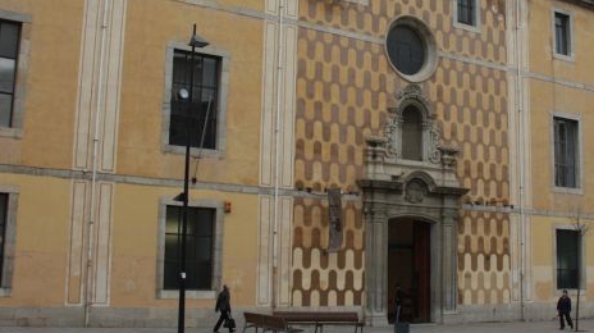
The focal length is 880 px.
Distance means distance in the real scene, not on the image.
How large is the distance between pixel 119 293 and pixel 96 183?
277 cm

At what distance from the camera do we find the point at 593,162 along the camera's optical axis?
107 feet

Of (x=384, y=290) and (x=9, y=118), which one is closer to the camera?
(x=9, y=118)

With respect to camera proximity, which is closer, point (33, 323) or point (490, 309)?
point (33, 323)

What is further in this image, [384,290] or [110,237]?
[384,290]

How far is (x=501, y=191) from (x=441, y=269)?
13.0 feet

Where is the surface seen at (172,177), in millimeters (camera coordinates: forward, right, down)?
(23281, -3242, 278)

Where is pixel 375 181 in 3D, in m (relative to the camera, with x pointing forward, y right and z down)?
(26.16, 2.34, 0.44)

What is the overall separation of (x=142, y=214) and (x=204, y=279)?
245 centimetres

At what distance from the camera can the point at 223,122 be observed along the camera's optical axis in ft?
79.2

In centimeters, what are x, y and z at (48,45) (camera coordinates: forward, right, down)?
(2188, -607, -296)

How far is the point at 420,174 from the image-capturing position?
1070 inches

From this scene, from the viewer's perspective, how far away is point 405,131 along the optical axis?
27935mm

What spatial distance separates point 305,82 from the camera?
25680 mm

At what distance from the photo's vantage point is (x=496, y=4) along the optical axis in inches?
1206

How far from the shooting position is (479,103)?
29.5 m

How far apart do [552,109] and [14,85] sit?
19.0 metres

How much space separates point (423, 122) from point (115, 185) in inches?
409

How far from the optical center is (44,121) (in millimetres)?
21645

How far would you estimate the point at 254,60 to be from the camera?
24884mm

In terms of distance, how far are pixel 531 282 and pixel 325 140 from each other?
960 cm
